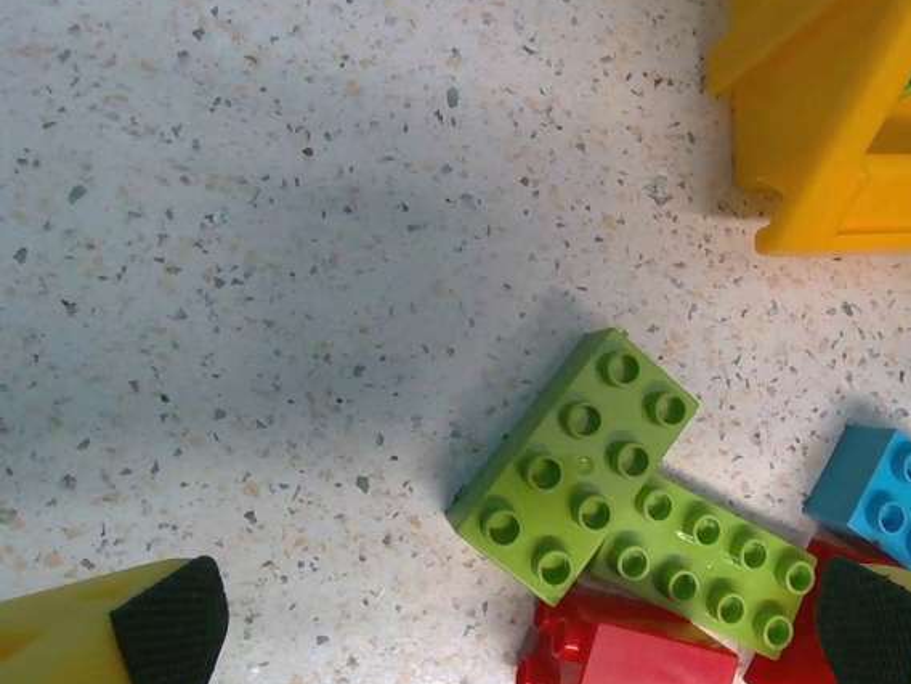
Operator: Suppose a straight sweep across the picture passes the green brick located at 539,509 and then the blue lego located at 882,490. Does it end on the right or left side?
Robot: Right
Operator: If this photo were turned upside down, which would then appear lower in it: the blue lego located at 882,490 or the red lego located at 621,675?
Robot: The blue lego
Operator: From the camera's view, which way would the blue lego located at 882,490 have to be slid to move it toward the gripper, right or left?
Robot: Left
Operator: Cropping away the upper part of the picture bit by bit, which of the red lego located at 621,675 or the blue lego located at 882,490 is the last to remain?
Robot: The red lego
